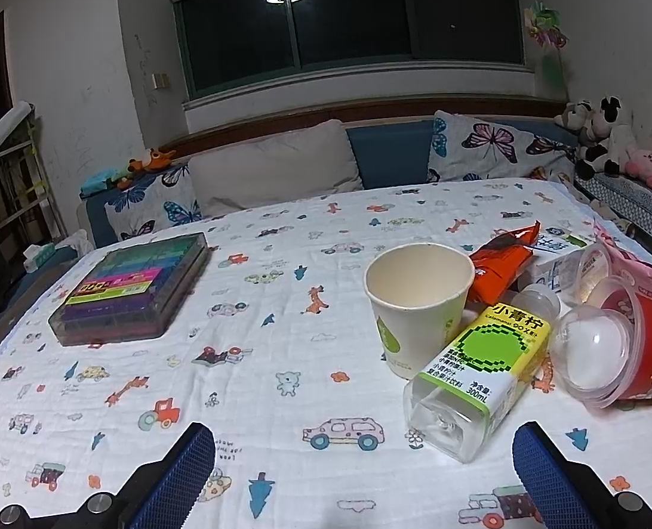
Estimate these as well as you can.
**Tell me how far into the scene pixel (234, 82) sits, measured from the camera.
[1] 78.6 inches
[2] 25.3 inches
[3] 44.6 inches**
[1]

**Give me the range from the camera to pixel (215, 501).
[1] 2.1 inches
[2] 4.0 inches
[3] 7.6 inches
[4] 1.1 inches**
[3]

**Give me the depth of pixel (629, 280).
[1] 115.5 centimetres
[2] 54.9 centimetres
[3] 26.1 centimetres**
[3]

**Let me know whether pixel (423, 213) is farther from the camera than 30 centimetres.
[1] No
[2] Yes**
[2]

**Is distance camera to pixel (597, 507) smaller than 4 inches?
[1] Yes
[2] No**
[1]

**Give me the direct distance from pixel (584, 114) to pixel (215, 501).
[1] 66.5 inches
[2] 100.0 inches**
[1]

